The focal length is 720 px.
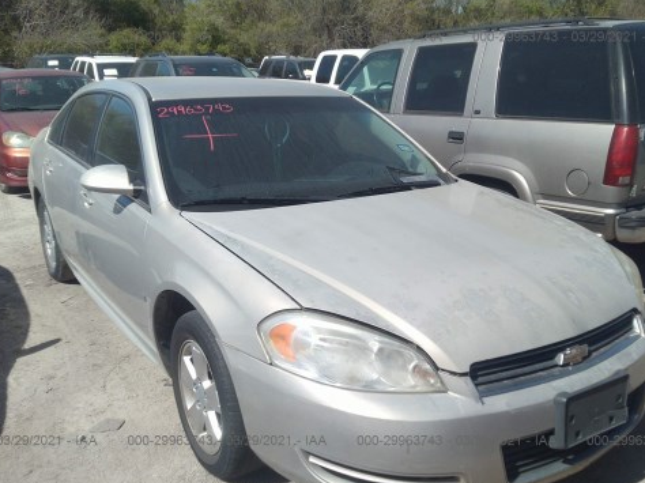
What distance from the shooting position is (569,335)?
2.63 metres

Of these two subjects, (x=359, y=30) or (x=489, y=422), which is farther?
(x=359, y=30)

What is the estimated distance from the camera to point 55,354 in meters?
4.56

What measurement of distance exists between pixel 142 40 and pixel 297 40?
7572 millimetres

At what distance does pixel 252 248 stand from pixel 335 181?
3.01ft

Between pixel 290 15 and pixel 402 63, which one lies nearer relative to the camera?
pixel 402 63

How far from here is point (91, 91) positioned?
16.0 ft

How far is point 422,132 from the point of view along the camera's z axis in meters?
6.23

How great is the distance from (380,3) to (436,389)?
34.9 meters

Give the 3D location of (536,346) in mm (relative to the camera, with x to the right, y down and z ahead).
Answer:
(778, 380, 2558)

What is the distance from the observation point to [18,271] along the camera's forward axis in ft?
20.4

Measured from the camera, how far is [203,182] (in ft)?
11.6

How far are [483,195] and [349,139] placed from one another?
82cm

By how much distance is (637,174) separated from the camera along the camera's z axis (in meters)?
4.70

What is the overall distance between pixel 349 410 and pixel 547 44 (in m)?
3.91

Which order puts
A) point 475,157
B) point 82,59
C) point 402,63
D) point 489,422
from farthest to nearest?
point 82,59 → point 402,63 → point 475,157 → point 489,422

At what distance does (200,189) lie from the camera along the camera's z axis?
351 cm

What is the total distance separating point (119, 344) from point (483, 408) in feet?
9.65

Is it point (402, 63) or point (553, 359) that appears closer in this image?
point (553, 359)

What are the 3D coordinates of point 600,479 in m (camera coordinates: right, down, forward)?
(1.23, 1.05, 3.07)

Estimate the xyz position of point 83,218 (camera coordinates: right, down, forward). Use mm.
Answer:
(-1449, -138, 4414)

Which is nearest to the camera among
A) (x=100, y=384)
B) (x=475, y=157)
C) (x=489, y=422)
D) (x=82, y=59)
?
(x=489, y=422)

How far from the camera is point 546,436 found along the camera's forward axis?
2.53 metres
